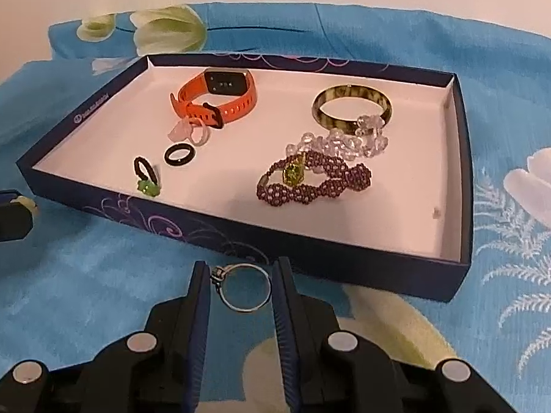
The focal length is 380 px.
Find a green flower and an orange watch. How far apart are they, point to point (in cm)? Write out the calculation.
Green flower: pixel (173, 29), depth ~ 45.7 cm
Orange watch: pixel (214, 81), depth ~ 32.4 cm
Difference in the image plane ~ 12.7 cm
Depth difference = 45.7 - 32.4 = 13.3 cm
Straight-line distance = sqrt(difference in the image plane**2 + depth difference**2) = sqrt(12.7**2 + 13.3**2) = 18.4 cm
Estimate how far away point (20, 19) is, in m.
0.605
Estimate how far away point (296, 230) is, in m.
0.204
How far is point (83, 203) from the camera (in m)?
0.234
